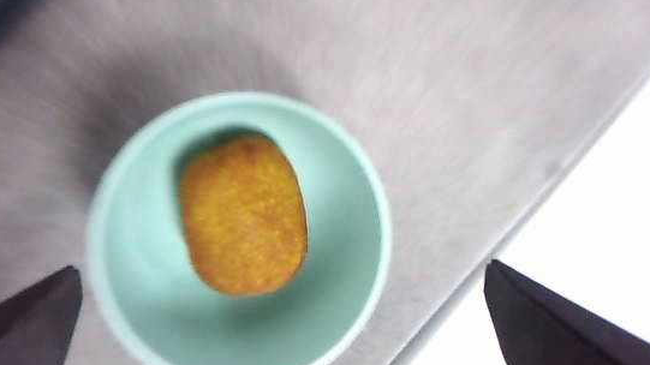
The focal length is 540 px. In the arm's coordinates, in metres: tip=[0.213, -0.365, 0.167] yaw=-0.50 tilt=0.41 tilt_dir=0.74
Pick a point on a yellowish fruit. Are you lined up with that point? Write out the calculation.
Yellowish fruit: at (244, 215)
Going straight down, the gripper lands at: (252, 224)
Gap right in the picture ≈ -0.003 m
Gap up in the picture ≈ 0.004 m
Picture right, in the arm's axes = (cos(yaw), sin(yaw)) = (cos(-0.50), sin(-0.50)) = (0.878, -0.479)
Picture up, in the arm's axes = (-sin(yaw), cos(yaw)) = (0.479, 0.878)
Move = gap right × picture right + gap up × picture up = -0.003 × (0.878, -0.479) + 0.004 × (0.479, 0.878) = (-0.001, 0.005) m
New position = tip + move = (0.213, -0.365) + (-0.001, 0.005) = (0.212, -0.360) m
Length of the move = √((-0.001)² + 0.005²) = 0.005 m
Lined up (within 0.02 m)? 0.005 < 0.02, so yes
